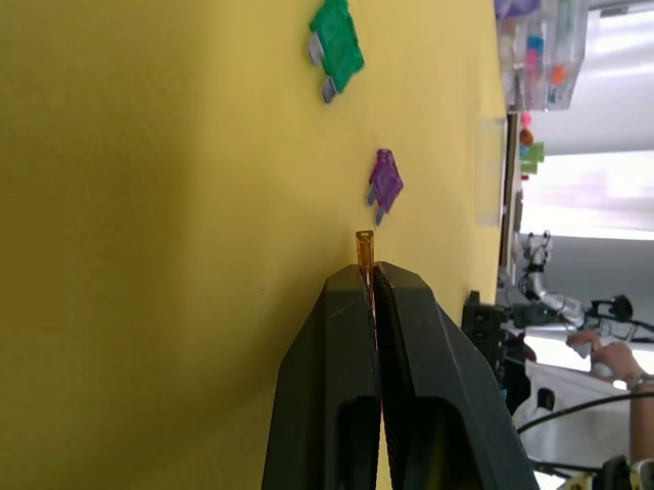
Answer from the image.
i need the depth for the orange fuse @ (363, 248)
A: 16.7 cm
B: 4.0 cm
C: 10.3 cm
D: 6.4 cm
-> C
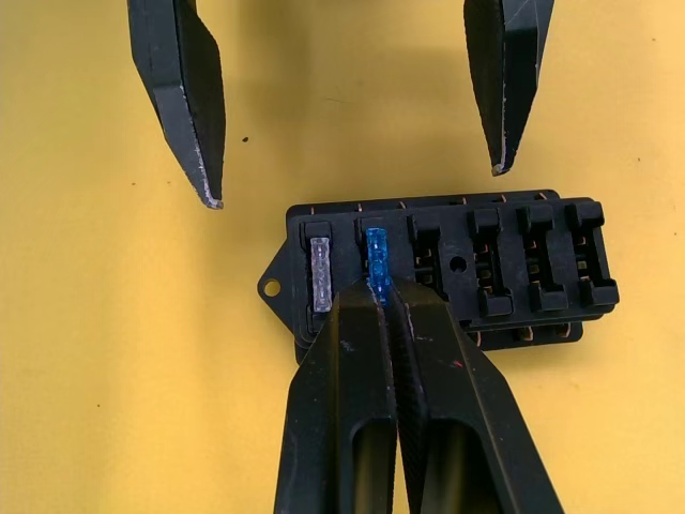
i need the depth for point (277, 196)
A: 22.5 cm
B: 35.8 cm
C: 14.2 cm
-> C
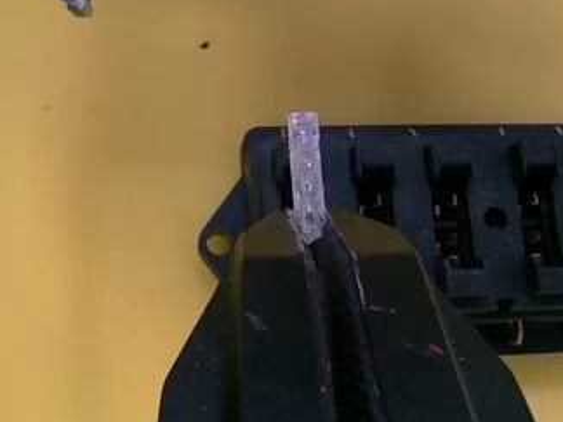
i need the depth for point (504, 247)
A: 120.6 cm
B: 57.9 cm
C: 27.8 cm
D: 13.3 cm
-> D
